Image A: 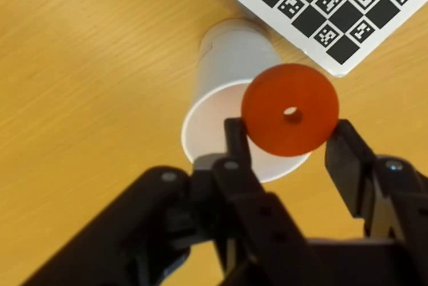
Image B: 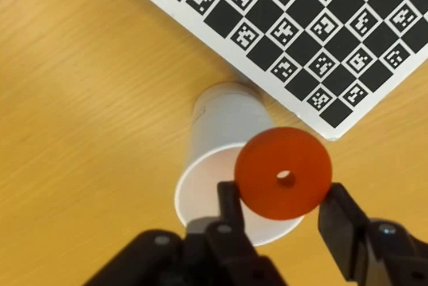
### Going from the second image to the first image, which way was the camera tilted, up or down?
down

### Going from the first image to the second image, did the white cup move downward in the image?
yes

